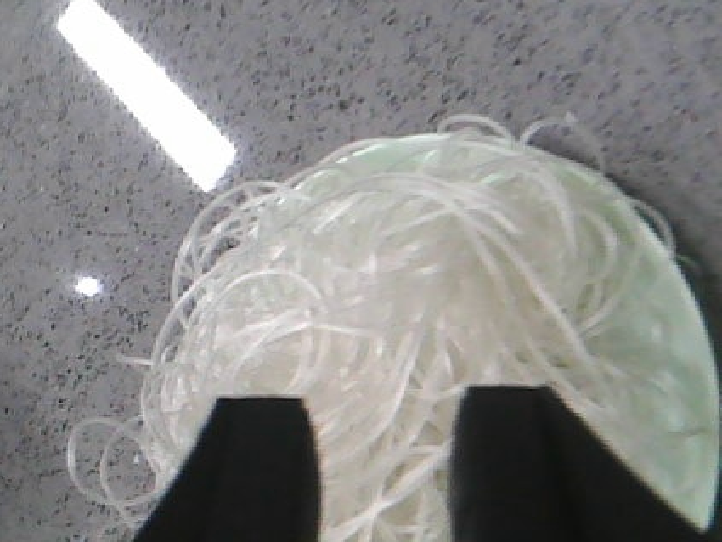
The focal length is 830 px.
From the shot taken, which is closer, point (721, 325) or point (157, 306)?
point (721, 325)

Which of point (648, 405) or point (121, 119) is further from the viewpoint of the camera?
point (121, 119)

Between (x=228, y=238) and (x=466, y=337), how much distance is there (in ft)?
0.465

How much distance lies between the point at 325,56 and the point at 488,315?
0.155 m

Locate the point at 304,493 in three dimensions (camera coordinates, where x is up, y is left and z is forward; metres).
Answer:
(-0.023, 0.006, 0.089)

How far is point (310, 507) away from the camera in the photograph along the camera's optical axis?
9.0 cm

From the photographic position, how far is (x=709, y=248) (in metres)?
0.249

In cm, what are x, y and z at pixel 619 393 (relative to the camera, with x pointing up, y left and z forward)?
(-3.2, -6.8, 22.3)

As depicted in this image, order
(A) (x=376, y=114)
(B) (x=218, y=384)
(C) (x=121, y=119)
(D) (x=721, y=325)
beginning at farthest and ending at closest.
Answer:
(C) (x=121, y=119)
(A) (x=376, y=114)
(B) (x=218, y=384)
(D) (x=721, y=325)

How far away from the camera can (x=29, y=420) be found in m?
0.370

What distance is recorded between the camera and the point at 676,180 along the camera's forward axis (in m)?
0.258

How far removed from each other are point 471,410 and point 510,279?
0.126m

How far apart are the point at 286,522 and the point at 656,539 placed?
0.034m

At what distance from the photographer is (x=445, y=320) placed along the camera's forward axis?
0.736 ft

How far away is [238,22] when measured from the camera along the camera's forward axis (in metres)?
0.358

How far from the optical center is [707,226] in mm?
251

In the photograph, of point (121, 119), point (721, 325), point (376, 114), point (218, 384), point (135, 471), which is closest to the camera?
point (721, 325)

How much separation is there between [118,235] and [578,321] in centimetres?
21.7

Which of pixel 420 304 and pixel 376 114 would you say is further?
pixel 376 114

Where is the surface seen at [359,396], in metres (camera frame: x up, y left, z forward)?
(-0.034, 0.000, 0.229)

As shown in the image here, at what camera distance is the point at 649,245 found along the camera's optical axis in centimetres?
23.8

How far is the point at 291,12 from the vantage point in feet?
1.134

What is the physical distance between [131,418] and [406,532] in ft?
0.521
